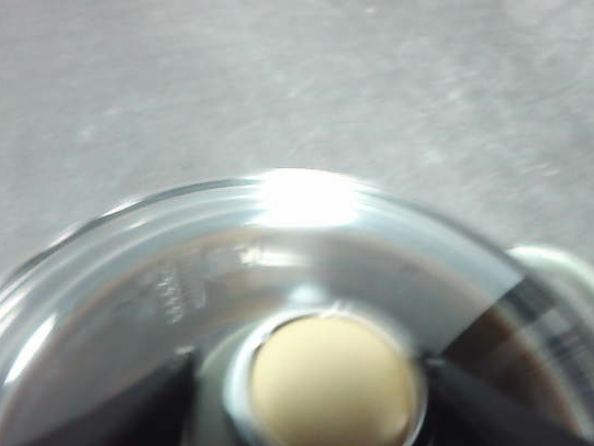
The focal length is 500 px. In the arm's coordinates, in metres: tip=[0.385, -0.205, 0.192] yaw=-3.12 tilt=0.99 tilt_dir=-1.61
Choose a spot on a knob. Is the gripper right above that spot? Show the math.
Knob: pixel (328, 389)
Going straight down, the gripper lands at: (304, 365)
Gap right in the picture ~ 0.005 m
Gap up in the picture ~ -0.012 m
Picture right, in the arm's axes = (cos(yaw), sin(yaw)) = (cos(-3.12), sin(-3.12)) = (-1.000, -0.022)
Picture up, in the arm's axes = (-sin(yaw), cos(yaw)) = (0.022, -1.000)
Move = gap right * picture right + gap up * picture up = 0.005 * (-1.000, -0.022) + (-0.012) * (0.022, -1.000) = (-0.005, 0.012) m
New position = tip + move = (0.385, -0.205) + (-0.005, 0.012) = (0.380, -0.193) m
Distance to move = sqrt((-0.005)**2 + 0.012**2) = 0.013 m
Lined up (within 0.02 m)? 0.013 < 0.02, so yes
